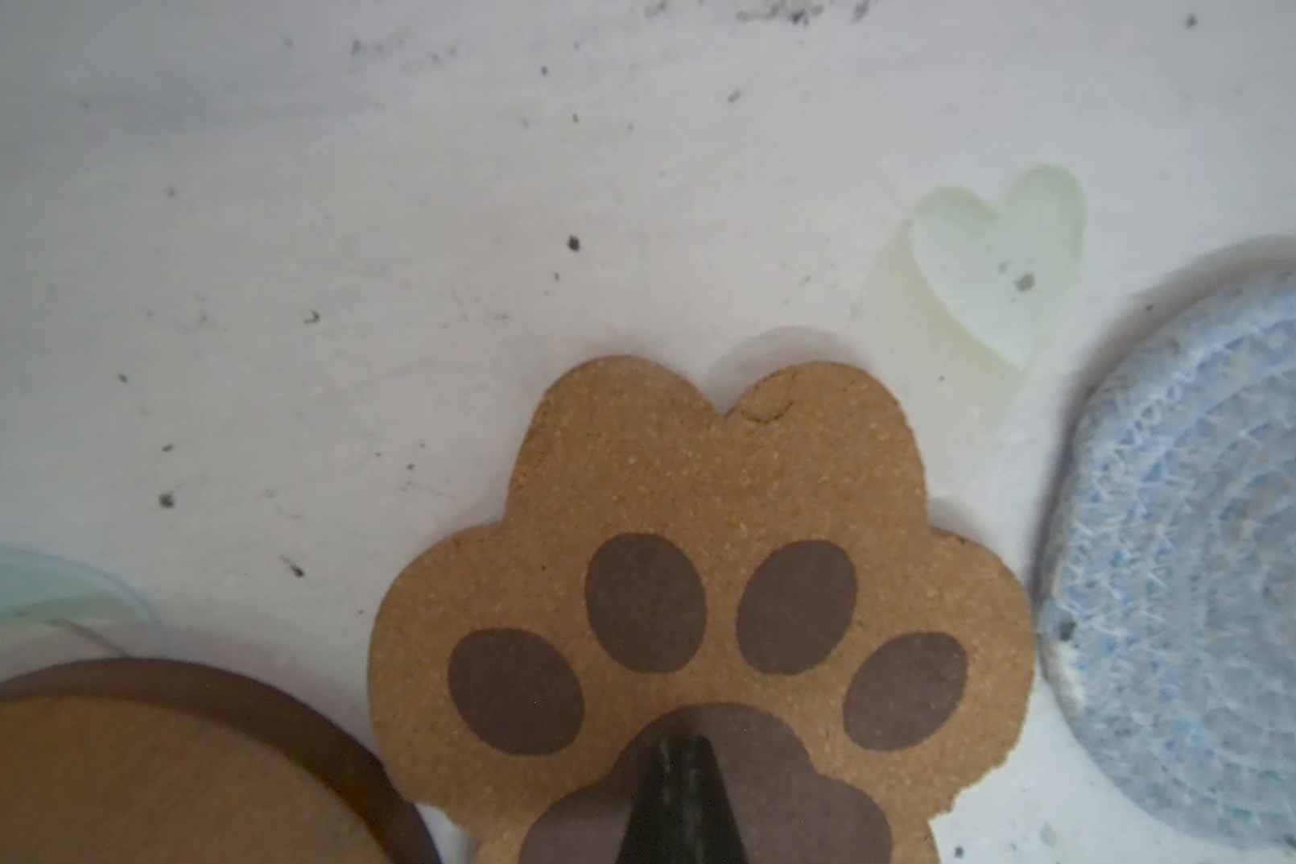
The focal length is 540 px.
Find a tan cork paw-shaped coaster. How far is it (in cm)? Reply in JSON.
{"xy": [715, 578], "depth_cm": 9.4}
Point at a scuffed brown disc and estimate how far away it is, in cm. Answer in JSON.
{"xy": [135, 833], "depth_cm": 8.7}
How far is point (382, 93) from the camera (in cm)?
8.8
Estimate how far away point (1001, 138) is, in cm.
9.6
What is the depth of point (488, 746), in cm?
9.5
